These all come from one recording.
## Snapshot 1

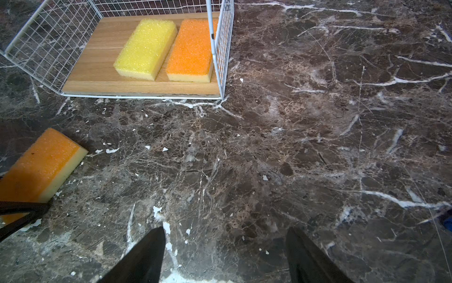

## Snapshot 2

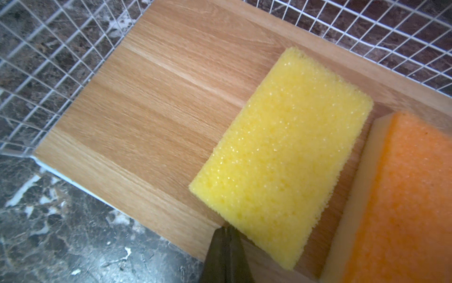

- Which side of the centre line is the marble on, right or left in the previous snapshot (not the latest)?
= right
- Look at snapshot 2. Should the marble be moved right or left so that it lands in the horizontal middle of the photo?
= right
